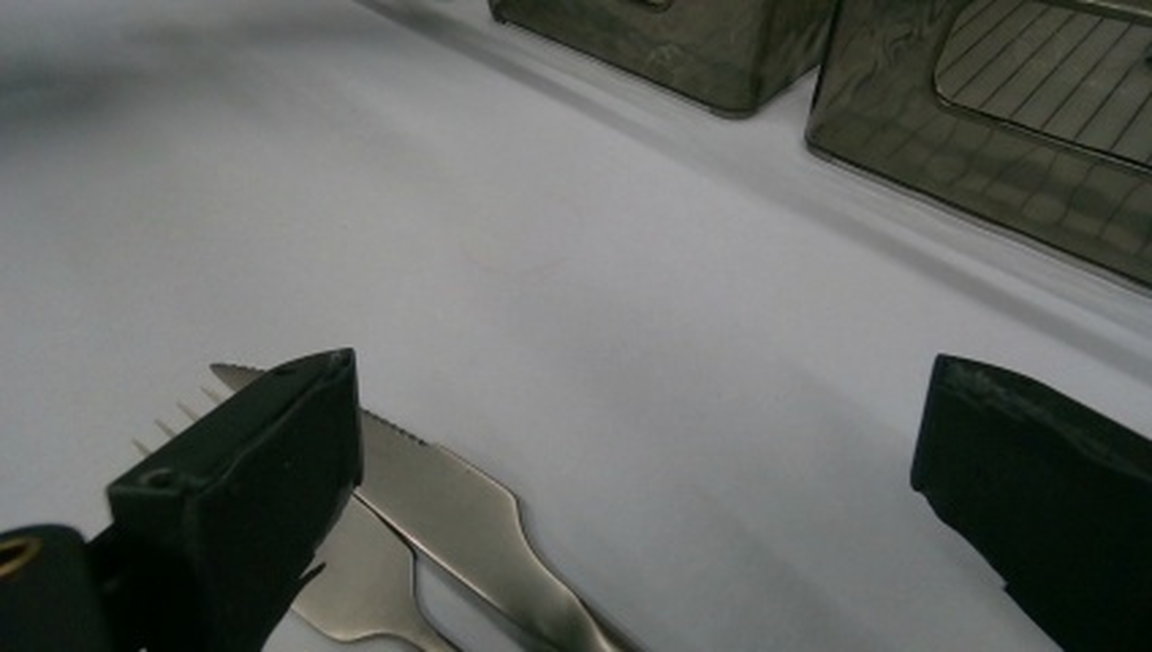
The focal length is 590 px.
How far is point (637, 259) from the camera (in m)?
0.17
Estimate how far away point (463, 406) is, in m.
0.15
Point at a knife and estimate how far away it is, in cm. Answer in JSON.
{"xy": [441, 503], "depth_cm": 13.0}
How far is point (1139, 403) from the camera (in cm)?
13.7
